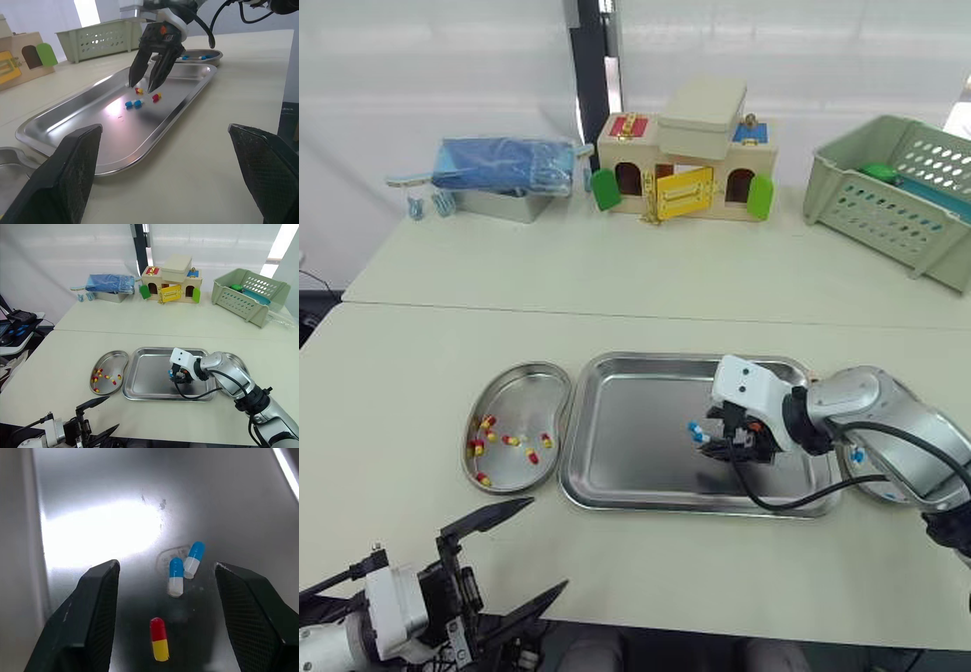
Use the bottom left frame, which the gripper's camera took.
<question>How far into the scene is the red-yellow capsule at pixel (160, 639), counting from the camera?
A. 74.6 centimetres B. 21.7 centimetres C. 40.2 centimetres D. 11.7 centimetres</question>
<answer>D</answer>
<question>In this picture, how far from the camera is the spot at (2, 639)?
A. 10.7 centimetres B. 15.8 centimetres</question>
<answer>A</answer>
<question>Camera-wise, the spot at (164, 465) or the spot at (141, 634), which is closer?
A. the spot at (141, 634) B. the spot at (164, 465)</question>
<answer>A</answer>
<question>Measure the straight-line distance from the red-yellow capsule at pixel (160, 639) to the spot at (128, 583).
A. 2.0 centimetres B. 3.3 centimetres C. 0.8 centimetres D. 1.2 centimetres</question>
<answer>B</answer>
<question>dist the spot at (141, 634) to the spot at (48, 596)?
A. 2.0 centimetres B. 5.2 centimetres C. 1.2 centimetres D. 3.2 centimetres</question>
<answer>B</answer>
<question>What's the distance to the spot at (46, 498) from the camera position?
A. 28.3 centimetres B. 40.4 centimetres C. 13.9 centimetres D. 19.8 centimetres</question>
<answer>C</answer>
